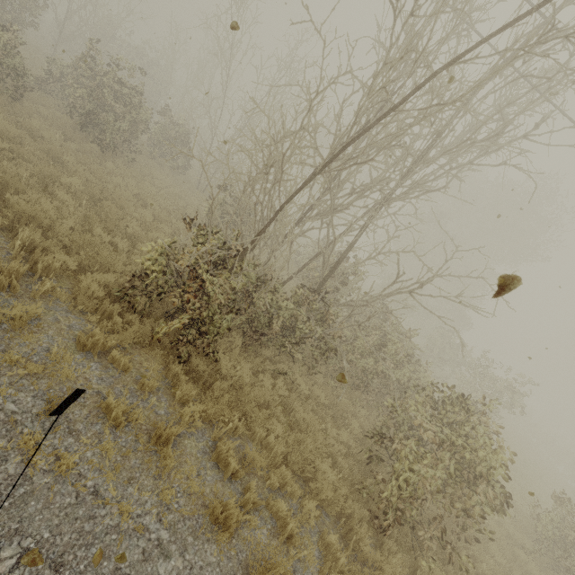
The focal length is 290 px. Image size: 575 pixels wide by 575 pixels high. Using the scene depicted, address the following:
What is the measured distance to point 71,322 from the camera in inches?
200

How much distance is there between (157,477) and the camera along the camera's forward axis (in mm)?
4004

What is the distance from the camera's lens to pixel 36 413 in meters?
3.70

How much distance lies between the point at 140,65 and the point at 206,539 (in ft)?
106

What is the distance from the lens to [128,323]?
19.5ft

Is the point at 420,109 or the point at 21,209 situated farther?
the point at 21,209

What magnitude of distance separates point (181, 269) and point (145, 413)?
2602mm

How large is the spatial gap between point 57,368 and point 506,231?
31154mm

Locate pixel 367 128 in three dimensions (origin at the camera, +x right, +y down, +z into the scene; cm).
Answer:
(126, -249, 451)

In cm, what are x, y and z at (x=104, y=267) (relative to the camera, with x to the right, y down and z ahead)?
(-417, -46, 655)

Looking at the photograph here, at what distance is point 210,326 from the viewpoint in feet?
18.8

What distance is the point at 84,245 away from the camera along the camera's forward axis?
6.18m

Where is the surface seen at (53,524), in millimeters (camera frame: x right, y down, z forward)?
(-2468, 2496, 3031)

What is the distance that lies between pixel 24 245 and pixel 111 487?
16.0 feet

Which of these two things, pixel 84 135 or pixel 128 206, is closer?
pixel 128 206

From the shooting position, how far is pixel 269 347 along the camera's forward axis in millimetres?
8750

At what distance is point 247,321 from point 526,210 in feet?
97.5

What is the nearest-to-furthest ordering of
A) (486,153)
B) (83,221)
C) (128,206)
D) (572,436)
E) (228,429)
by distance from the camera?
(228,429)
(486,153)
(83,221)
(128,206)
(572,436)

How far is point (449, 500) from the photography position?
6.15 metres

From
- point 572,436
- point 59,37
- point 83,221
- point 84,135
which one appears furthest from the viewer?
point 572,436

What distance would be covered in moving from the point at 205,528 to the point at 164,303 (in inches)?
175

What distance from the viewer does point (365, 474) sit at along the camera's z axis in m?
7.14

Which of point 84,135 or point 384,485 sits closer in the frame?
point 384,485
